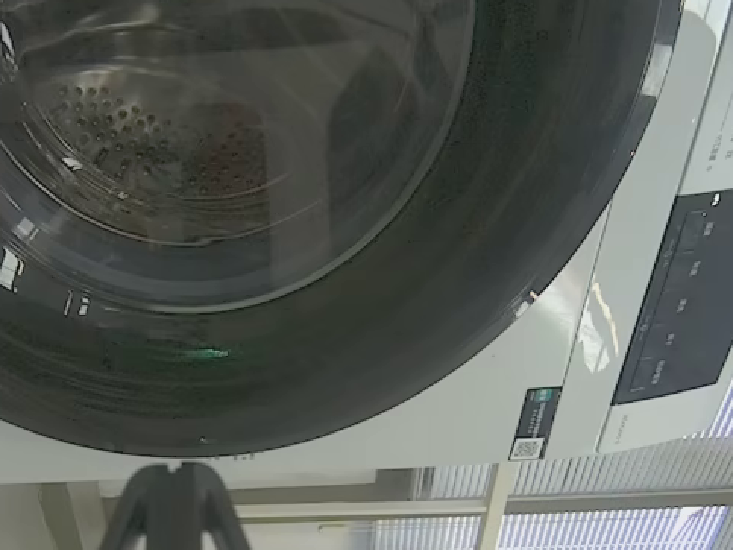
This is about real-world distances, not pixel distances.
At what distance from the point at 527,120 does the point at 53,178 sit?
26.1 cm

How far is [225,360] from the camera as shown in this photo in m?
0.447

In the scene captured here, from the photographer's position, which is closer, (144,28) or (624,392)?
(144,28)

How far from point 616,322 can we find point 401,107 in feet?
0.687

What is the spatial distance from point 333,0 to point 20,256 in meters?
0.228

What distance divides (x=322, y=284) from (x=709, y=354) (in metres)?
0.281

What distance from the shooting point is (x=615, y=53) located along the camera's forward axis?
394 millimetres

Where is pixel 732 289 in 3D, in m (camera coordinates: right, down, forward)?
(0.224, 0.012, 0.542)

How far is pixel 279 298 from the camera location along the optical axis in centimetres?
44.9

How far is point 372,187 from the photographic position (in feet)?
1.435

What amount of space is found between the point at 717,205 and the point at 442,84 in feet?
0.632

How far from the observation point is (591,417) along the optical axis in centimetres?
56.4

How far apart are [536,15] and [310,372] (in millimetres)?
217

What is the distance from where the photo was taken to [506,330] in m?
0.508

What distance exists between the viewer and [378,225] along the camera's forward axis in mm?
442

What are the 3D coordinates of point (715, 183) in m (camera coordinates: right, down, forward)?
(0.193, -0.050, 0.495)

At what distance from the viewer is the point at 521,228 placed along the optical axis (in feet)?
1.423

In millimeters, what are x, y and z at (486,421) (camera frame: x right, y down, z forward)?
(79, 102, 541)

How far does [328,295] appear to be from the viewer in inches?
17.72

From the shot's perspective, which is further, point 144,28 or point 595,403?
point 595,403
